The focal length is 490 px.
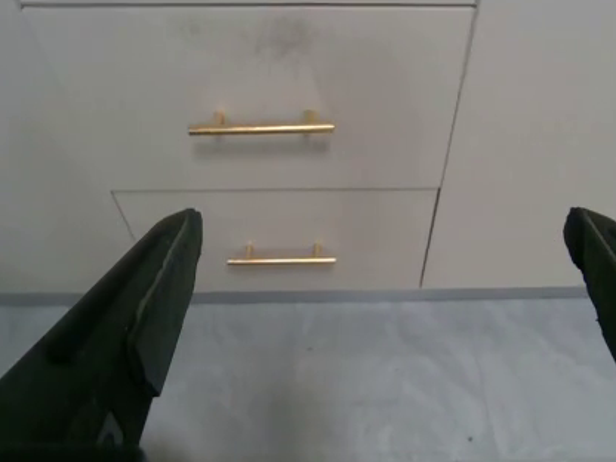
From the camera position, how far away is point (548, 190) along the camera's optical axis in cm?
58.2

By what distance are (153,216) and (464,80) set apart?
412mm

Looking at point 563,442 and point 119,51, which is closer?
point 119,51

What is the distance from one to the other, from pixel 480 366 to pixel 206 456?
41.3cm

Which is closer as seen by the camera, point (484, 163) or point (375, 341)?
point (484, 163)

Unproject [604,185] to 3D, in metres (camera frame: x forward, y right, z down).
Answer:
(0.569, 0.369, -0.056)

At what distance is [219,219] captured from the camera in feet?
2.08

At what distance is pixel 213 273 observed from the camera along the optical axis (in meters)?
0.74

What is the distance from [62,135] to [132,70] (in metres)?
0.13

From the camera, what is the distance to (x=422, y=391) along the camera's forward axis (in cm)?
69.6

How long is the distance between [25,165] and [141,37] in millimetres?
238

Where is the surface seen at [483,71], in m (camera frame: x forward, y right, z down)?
(0.456, 0.171, -0.155)

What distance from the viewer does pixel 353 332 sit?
761 mm

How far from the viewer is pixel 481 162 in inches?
21.46

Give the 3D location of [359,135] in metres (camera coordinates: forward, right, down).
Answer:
(0.522, 0.057, -0.103)

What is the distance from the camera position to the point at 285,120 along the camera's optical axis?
511 millimetres

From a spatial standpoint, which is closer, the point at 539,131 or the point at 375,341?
the point at 539,131

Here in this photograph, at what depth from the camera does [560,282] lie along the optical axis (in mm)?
748

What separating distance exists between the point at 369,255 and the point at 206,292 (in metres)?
0.28

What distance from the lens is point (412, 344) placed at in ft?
2.44

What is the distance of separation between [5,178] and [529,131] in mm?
605
